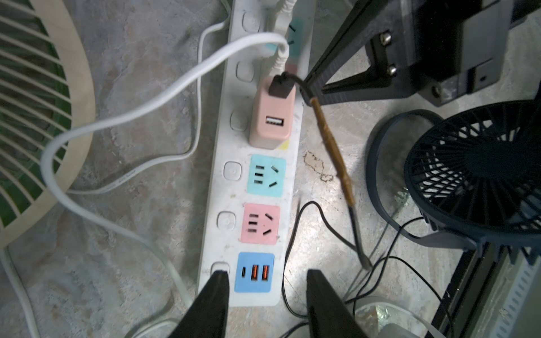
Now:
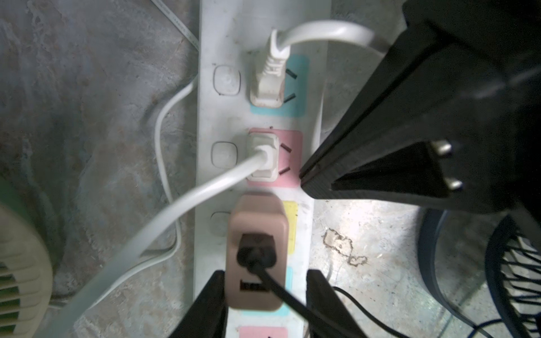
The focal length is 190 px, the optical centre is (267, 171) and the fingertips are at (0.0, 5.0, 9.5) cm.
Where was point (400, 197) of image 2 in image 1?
[364, 93]
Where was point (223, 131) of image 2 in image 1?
[246, 55]
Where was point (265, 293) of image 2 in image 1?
[282, 127]
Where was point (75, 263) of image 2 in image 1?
[95, 157]
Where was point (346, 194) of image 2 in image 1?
[331, 98]
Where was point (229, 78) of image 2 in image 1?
[253, 20]
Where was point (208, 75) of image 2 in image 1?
[239, 16]
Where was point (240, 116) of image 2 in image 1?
[258, 47]
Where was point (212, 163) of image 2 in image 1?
[236, 76]
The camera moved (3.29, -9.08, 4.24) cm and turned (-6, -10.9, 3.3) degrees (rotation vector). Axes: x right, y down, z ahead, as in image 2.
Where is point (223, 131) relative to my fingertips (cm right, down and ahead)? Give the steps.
Match in image 1: (246, 55)
Lens distortion: small
Without the rotation = (246, 55) rotated by (6, 10.9, -3.3) degrees = (274, 27)
Shift in y = 27 − 131 = -104 px
Pixels from centre = 27 − 171 = -144 px
Depth = (focal length × move down − pixels from centre × move ahead) / shift = (190 × (-9.08) − (-144) × 4.24) / (-104) = (-1725.2 − (-610.56)) / (-104) = -1114.64 / (-104) = 10.7 cm
Right of the camera ≈ -2.5 cm
Down from the camera ≈ -2.1 cm
Offset = (right, down, depth) − fingertips = (-2.5, -2.1, 10.7) − (0.0, 5.0, 9.5) = (-2.5, -7.1, 1.2) cm
Would the fingertips close on that exact spot? no
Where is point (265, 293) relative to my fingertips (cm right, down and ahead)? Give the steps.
Match in image 1: (282, 127)
Lens distortion: small
Without the rotation = (282, 127) rotated by (6, 10.9, -3.3) degrees = (317, 102)
Shift in y = 102 − 293 = -191 px
Pixels from centre = 102 − 171 = -69 px
Depth = (focal length × move down − pixels from centre × move ahead) / shift = (190 × (-9.08) − (-69) × 4.24) / (-191) = (-1725.2 − (-292.56)) / (-191) = -1432.64 / (-191) = 7.5 cm
Right of the camera ≈ -0.1 cm
Down from the camera ≈ 4.6 cm
Offset = (right, down, depth) − fingertips = (-0.1, 4.6, 7.5) − (0.0, 5.0, 9.5) = (-0.1, -0.4, -2.0) cm
Would the fingertips close on that exact spot? maybe
